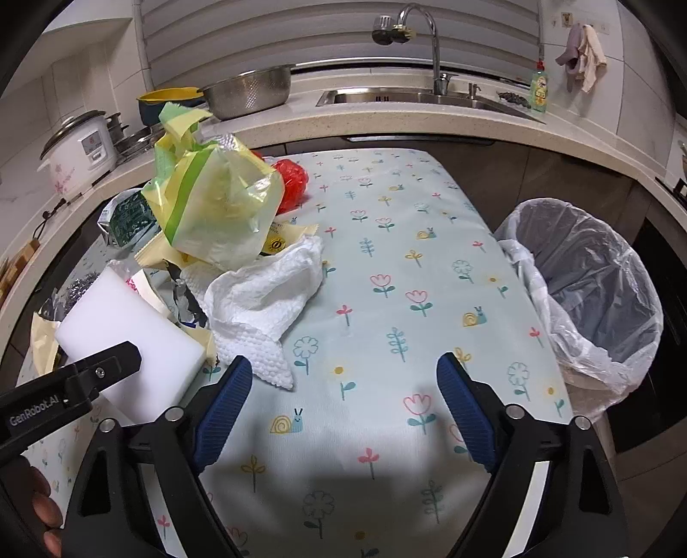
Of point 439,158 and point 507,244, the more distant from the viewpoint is point 439,158.
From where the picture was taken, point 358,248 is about 22.6 cm away.
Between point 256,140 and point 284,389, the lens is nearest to point 284,389.
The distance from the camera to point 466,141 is 40.4 cm.
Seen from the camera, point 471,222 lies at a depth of 24.0 cm.
